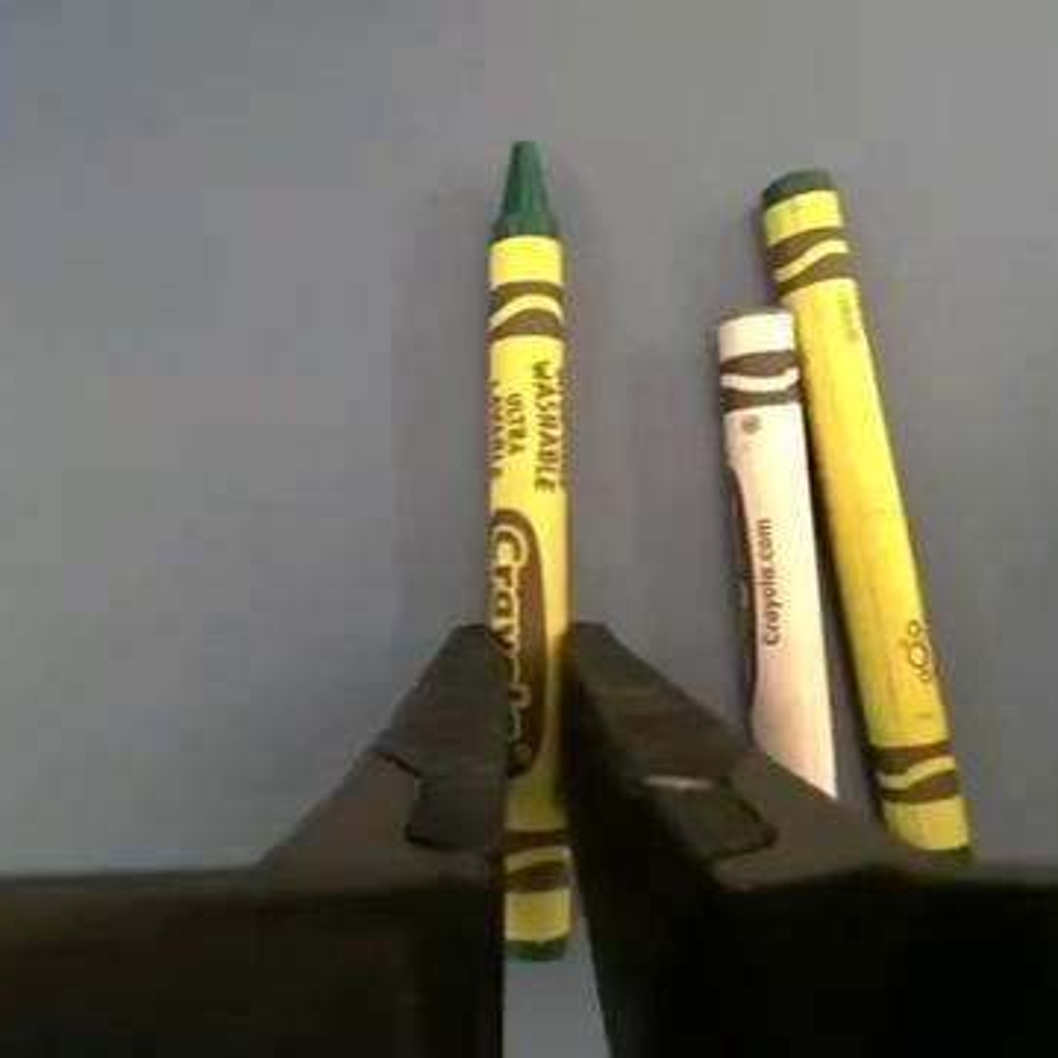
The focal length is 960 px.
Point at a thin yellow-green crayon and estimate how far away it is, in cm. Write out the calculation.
Pixel: (521, 468)
Edge pixels: (524, 142), (530, 956)
Apparent size = √((530 − 524)² + (956 − 142)²) = 814 px
Physical size ≈ 9.1 cm
Depth = focal length × physical size / apparent size = 960 × 9.1 / 814 = 10.7 cm
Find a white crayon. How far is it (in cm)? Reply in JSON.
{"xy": [771, 559], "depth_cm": 10.8}
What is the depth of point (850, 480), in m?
0.11
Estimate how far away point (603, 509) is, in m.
0.11
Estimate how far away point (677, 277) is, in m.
0.12
